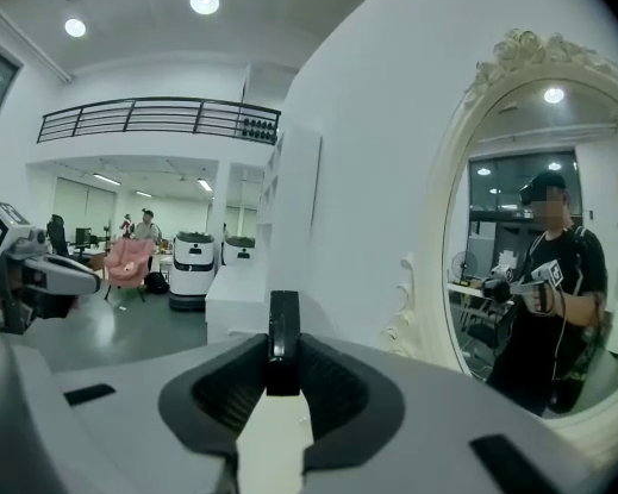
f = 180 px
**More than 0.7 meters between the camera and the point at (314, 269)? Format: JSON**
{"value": true}

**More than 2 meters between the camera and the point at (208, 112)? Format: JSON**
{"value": true}

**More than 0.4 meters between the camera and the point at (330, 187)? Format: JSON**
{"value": true}

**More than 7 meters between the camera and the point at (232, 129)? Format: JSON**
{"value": false}

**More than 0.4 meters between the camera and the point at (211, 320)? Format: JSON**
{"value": true}

